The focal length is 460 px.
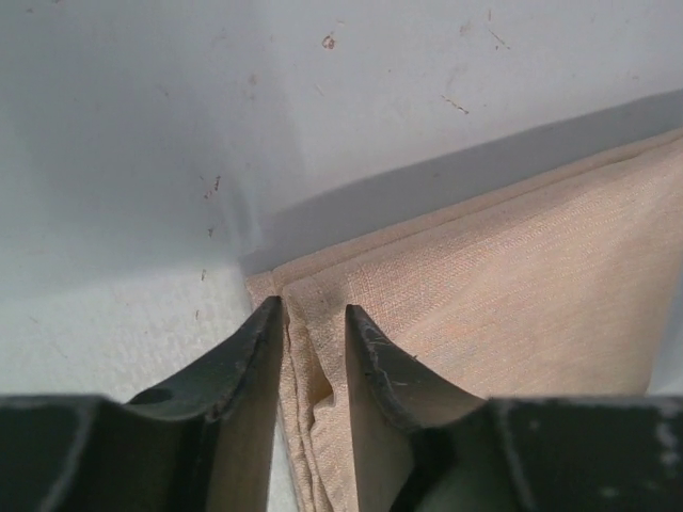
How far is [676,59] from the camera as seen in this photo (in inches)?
8.77

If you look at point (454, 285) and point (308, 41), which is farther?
point (454, 285)

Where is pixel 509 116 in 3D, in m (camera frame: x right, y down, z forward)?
(0.067, -0.056, 0.188)

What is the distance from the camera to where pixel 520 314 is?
22.9 cm

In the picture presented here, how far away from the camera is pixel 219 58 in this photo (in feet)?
0.424

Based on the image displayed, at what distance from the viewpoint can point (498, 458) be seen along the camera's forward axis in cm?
3.3

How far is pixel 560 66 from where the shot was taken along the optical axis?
0.191m

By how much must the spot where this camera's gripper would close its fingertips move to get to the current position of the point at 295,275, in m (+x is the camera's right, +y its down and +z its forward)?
(-0.007, -0.011, 0.014)

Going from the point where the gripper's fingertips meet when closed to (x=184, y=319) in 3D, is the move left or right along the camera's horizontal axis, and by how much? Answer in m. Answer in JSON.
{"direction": "left", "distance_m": 0.044}

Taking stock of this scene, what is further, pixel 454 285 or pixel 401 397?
pixel 454 285

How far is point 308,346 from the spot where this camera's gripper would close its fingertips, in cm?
2.6

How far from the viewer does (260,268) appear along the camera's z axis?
161mm

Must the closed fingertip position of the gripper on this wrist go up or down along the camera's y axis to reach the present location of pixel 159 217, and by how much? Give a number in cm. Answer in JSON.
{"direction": "up", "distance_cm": 3.0}

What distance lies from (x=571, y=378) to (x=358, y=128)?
213 millimetres

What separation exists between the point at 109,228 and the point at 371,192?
3.55 inches

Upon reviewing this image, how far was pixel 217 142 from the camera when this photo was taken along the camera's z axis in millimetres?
138

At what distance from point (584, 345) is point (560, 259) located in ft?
0.256

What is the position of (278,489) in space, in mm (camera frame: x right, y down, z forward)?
(-29, 107, 208)

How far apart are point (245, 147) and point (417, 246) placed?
7.4 cm

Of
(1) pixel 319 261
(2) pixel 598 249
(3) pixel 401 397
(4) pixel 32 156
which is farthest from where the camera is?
(2) pixel 598 249

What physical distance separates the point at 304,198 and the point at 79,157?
0.070 m

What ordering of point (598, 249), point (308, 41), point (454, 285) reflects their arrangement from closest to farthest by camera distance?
1. point (308, 41)
2. point (454, 285)
3. point (598, 249)

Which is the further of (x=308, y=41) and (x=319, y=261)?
(x=319, y=261)

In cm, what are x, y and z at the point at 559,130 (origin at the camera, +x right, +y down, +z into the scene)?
(9.5, -5.5, 20.4)

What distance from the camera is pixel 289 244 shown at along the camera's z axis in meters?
0.163

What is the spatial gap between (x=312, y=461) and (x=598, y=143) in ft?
0.646

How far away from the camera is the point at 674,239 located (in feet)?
0.859
